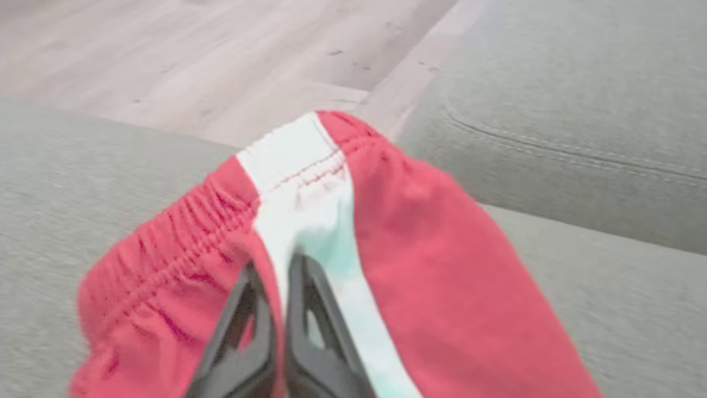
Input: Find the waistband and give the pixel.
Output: (292, 156)
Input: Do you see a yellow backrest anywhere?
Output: No.
